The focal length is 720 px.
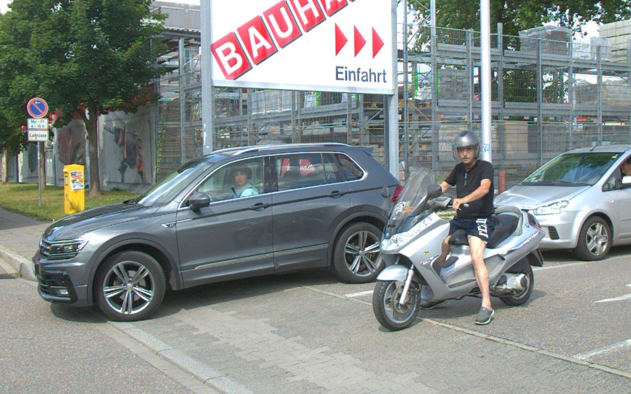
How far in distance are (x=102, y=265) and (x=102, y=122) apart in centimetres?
2704

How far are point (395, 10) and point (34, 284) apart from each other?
27.9 ft

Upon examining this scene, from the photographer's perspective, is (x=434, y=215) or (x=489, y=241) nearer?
(x=434, y=215)

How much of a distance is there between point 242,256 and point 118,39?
749 inches

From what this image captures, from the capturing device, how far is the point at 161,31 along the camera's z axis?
82.5 ft

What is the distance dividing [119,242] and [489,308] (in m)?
3.70

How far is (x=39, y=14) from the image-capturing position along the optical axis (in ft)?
82.3

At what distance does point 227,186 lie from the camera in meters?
9.27

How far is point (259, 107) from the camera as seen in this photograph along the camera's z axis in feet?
69.7

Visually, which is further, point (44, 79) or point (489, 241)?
point (44, 79)

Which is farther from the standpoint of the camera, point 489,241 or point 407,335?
point 489,241

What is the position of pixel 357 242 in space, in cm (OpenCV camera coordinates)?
(50, 51, 854)

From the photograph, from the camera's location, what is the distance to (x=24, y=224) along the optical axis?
18.0 metres

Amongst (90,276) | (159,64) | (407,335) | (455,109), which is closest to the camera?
(407,335)

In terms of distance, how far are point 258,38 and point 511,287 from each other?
7.45m

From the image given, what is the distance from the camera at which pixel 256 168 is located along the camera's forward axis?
836 centimetres

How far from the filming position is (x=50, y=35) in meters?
24.2

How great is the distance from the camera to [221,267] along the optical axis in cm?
785

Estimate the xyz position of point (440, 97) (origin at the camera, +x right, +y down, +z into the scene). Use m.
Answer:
(2.95, -2.24, 16.95)

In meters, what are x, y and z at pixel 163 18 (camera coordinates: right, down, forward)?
(-5.25, -5.87, 24.88)

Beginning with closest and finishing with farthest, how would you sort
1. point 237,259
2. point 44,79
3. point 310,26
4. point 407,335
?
point 407,335
point 237,259
point 310,26
point 44,79

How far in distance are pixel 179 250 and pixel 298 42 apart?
258 inches

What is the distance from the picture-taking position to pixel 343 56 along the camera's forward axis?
13792 mm
